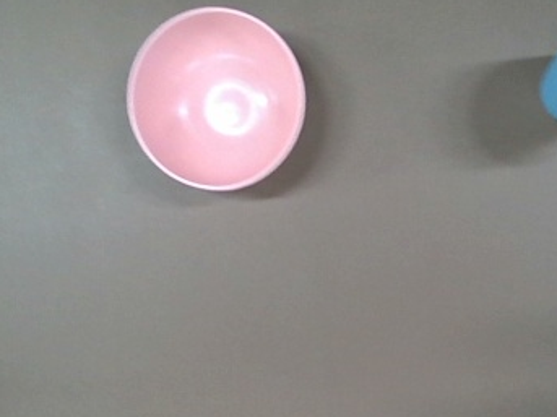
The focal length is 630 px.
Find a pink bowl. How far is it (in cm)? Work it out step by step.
Position in the image: (216, 88)
Edge pixels: (215, 8), (215, 189)
Size in pixels = 189 - 8 = 181 px
True size ~ 13.7 cm
Depth = focal length * true size / size in pixels = 630 * 13.7 / 181 = 47.7 cm
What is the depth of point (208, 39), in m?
0.496
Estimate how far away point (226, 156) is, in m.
0.525
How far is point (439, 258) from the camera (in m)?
0.534
